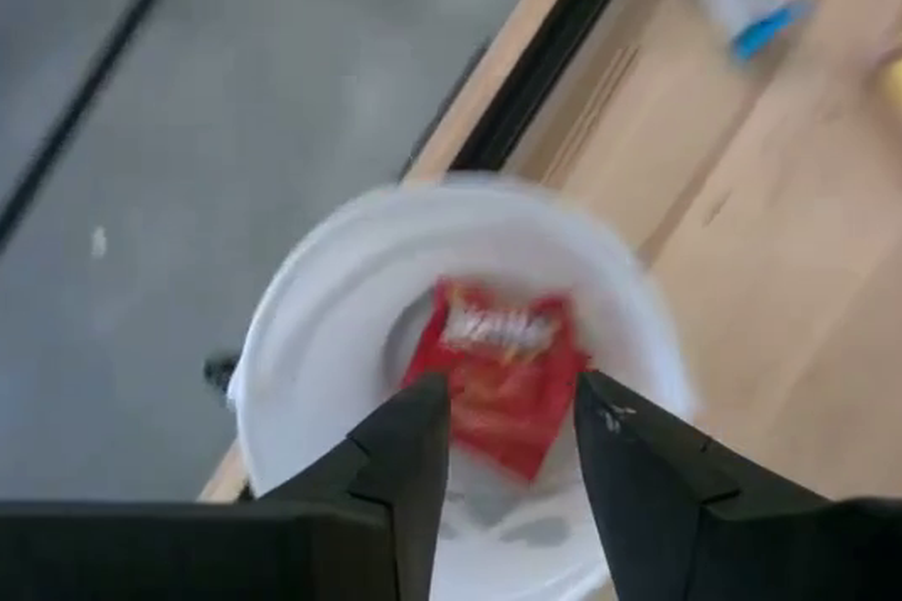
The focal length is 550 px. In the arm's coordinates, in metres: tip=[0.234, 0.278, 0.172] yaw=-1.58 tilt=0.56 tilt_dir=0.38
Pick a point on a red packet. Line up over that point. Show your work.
Red packet: pixel (510, 359)
Spot straight below the gripper: (569, 394)
Error right in the image ~ -0.022 m
Error up in the image ~ 0.016 m
Image right, in the arm's axes = (cos(yaw), sin(yaw)) = (cos(-1.58), sin(-1.58)) = (-0.009, -1.000)
Image up, in the arm's axes = (-sin(yaw), cos(yaw)) = (1.000, -0.009)
Move = error right * image right + error up * image up = -0.022 * (-0.009, -1.000) + 0.016 * (1.000, -0.009) = (0.016, 0.022) m
Target = tip + move = (0.234, 0.278) + (0.016, 0.022) = (0.250, 0.300) m
Length of the move = sqrt(0.016**2 + 0.022**2) = 0.027 m
Already lined up (within 0.02 m)? 0.027 >= 0.02, so no
